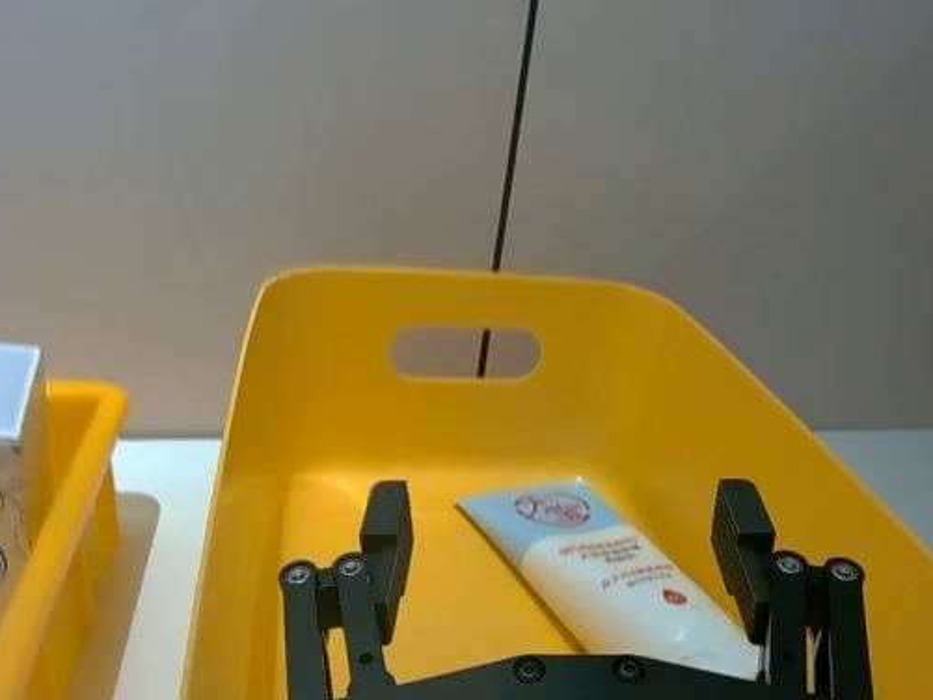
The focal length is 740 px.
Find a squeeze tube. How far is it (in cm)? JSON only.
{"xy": [613, 578], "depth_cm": 30.3}
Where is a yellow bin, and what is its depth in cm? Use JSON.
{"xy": [295, 395], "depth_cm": 35.6}
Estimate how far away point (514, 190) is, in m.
0.385
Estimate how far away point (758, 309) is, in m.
0.457
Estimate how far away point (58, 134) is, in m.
0.321
